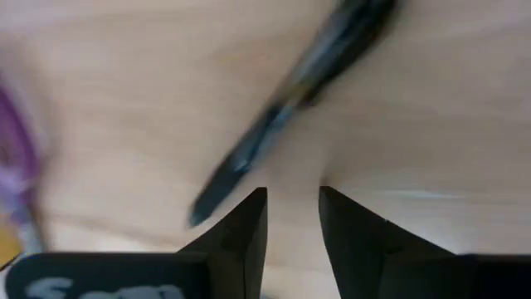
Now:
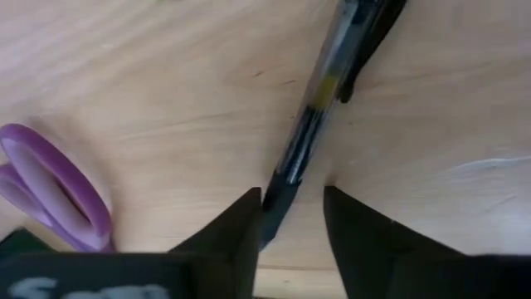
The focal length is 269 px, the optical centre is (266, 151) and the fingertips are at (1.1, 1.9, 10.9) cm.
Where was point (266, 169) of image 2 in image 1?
[224, 151]
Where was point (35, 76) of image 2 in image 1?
out of view
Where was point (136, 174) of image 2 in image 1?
[83, 124]
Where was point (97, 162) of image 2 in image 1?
[46, 102]
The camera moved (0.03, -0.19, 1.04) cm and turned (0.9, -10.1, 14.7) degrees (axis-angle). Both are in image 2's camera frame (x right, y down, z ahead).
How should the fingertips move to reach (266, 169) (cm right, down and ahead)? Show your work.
In image 1: (224, 151)
Lens distortion: small
Corrected for the turn = (224, 151) rotated by (-0.9, 10.1, -14.7) degrees = (273, 160)
Shift in y = 160 - 169 = -9 px, too small to triangulate
Depth by eye ≈ 10.5 cm
Right of the camera = (x - centre x) * depth / focal length = (266 - 266) * 10.5 / 269 = 0.0 cm
Down from the camera = (y - centre y) * depth / focal length = (169 - 151) * 10.5 / 269 = 0.7 cm
From the fingertips = (right, down, depth) - fingertips = (0.0, 0.7, 10.5) - (1.1, 1.9, 10.9) = (-1.1, -1.2, -0.4) cm
Would closing now pinch that exact spot? maybe
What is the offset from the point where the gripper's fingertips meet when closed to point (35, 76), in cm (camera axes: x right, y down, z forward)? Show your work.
In image 1: out of view, so can't triangulate
Depth by eye ≈ 10.7 cm
Right of the camera = (x - centre x) * depth / focal length = (35 - 266) * 10.7 / 269 = -9.2 cm
Down from the camera = (y - centre y) * depth / focal length = (76 - 151) * 10.7 / 269 = -3.0 cm
From the fingertips = (right, down, depth) - fingertips = (-9.2, -3.0, 10.7) - (1.1, 1.9, 10.9) = (-10.3, -4.9, -0.2) cm
Would closing now pinch that exact spot? no
